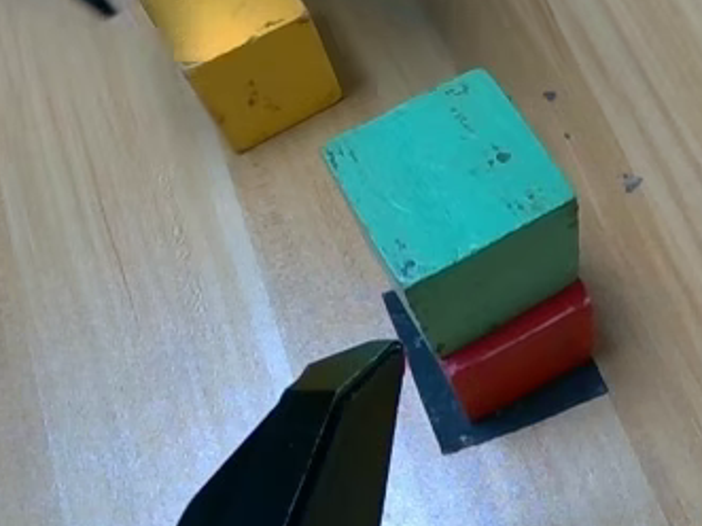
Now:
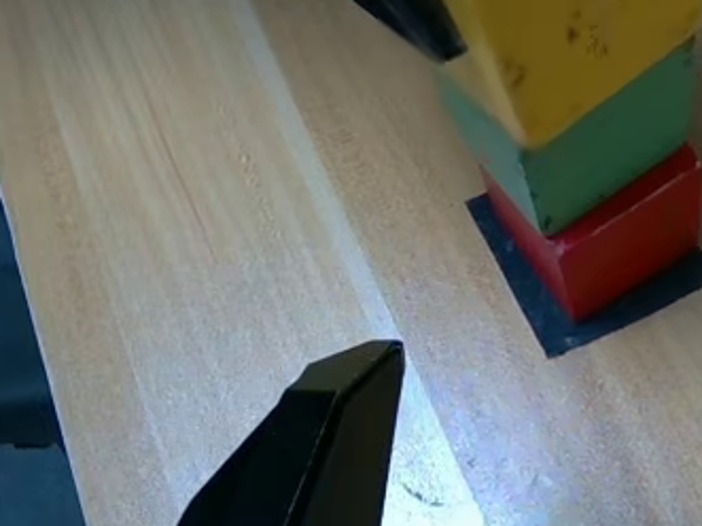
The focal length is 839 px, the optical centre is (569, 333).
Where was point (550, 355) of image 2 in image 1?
[445, 450]
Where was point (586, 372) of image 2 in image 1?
[476, 471]
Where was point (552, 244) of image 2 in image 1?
[445, 364]
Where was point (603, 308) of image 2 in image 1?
[499, 410]
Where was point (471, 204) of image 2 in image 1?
[387, 297]
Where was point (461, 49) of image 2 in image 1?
moved
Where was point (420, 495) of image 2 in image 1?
out of view
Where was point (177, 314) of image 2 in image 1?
[95, 379]
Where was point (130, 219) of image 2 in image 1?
[59, 279]
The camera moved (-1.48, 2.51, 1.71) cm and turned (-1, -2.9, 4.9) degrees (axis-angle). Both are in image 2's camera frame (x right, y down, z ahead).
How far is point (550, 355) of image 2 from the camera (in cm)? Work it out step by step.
In image 1: (445, 450)
Lens distortion: small
With the camera's turn undone = (445, 450) rotated by (1, 2.9, -4.9) degrees = (498, 443)
Shift in y = 443 − 355 = 88 px
Pixels from centre = 443 − 333 = 110 px
Depth = (focal length × move down − pixels from centre × move ahead) ÷ shift = (839 × 2.51 − 110 × 1.71) ÷ 88 = (2105.89 − 188.1) ÷ 88 = 1917.79 ÷ 88 = 21.8 cm
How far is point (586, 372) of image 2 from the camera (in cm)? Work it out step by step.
In image 1: (476, 471)
Lens distortion: small
With the camera's turn undone = (476, 471) rotated by (1, 2.9, -4.9) degrees = (530, 461)
Shift in y = 461 − 372 = 89 px
Pixels from centre = 461 − 333 = 128 px
Depth = (focal length × move down − pixels from centre × move ahead) ÷ shift = (839 × 2.51 − 128 × 1.71) ÷ 89 = (2105.89 − 218.88) ÷ 89 = 1887.01 ÷ 89 = 21.2 cm
